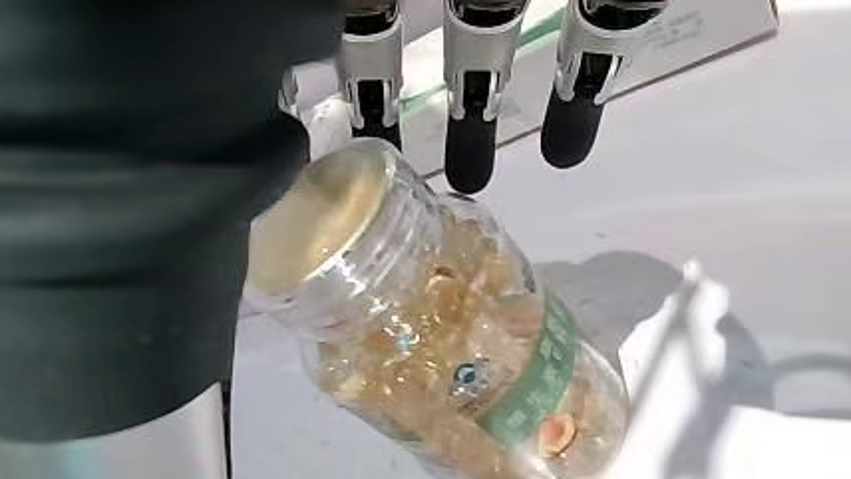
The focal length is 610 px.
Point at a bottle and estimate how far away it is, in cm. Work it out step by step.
Location: (434, 336)
Endpoints: (351, 409), (525, 261)
Size in the image = √((525 - 351)² + (409 - 261)²) = 228 px
Physical size ≈ 4.9 cm
Depth = focal length × physical size / size in the image = 610 × 4.9 / 228 = 13.1 cm
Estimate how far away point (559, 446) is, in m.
0.145
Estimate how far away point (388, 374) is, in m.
0.123
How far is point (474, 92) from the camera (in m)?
0.127
